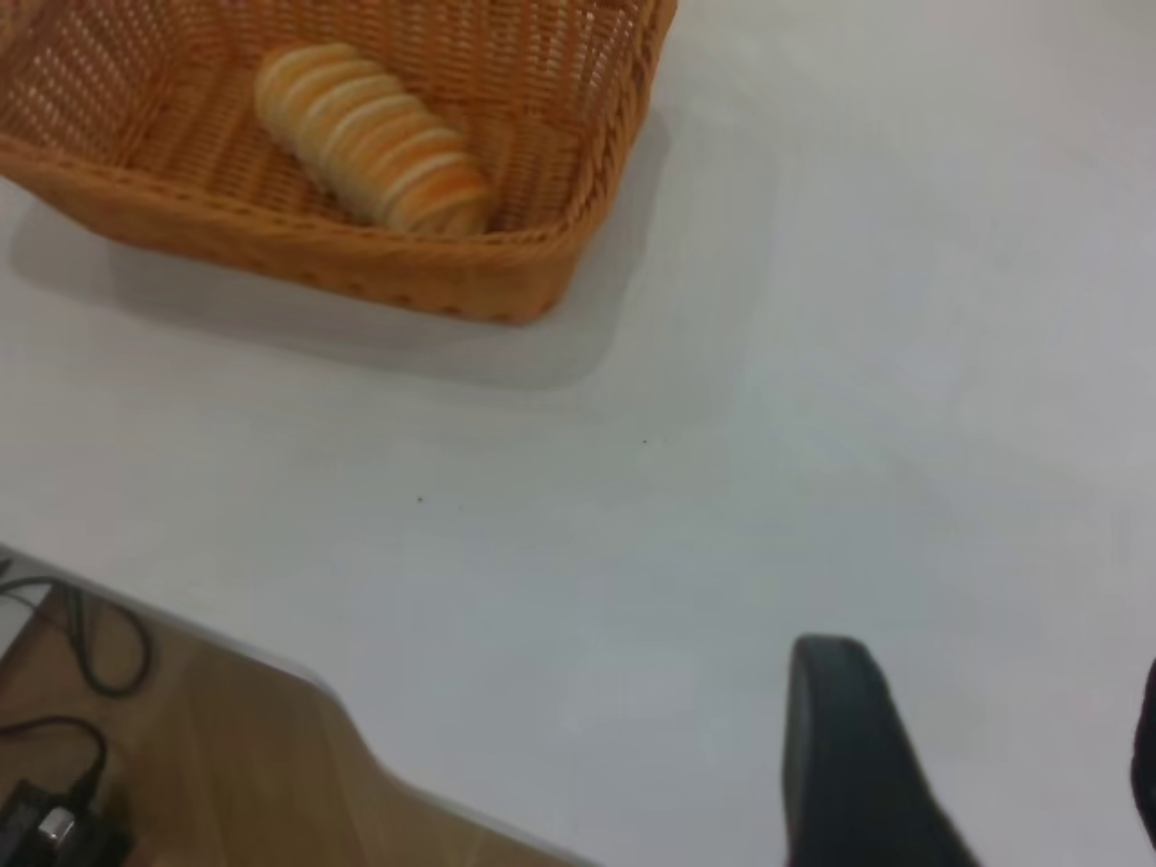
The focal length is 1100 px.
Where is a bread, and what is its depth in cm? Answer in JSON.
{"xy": [372, 136], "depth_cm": 50.2}
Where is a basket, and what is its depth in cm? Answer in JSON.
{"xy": [436, 271], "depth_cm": 45.0}
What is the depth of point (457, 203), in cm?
49.4
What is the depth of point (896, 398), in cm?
50.2
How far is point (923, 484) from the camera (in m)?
0.479
